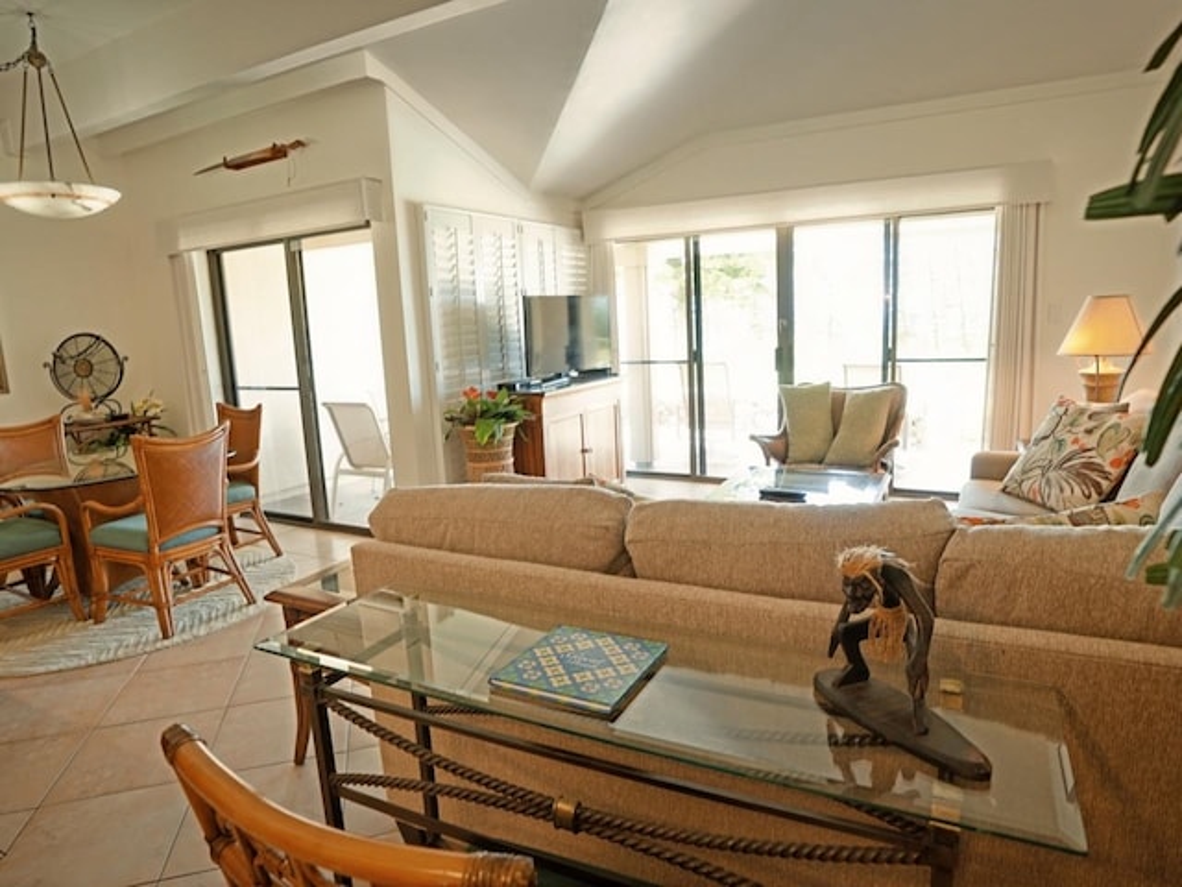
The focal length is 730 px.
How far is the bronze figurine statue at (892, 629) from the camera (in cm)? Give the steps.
Edge pixels: (846, 549), (925, 733)
True size: about 30.5 cm
Apparent size = sqrt((925 - 846)^2 + (733 - 549)^2) = 200 px
Depth = focal length * true size / apparent size = 730 * 30.5 / 200 = 111.3 cm
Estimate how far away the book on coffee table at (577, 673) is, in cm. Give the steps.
Edge pixels: (489, 682), (666, 646)
True size: about 33.0 cm
Apparent size = sqrt((666 - 489)^2 + (682 - 646)^2) = 181 px
Depth = focal length * true size / apparent size = 730 * 33.0 / 181 = 133.1 cm
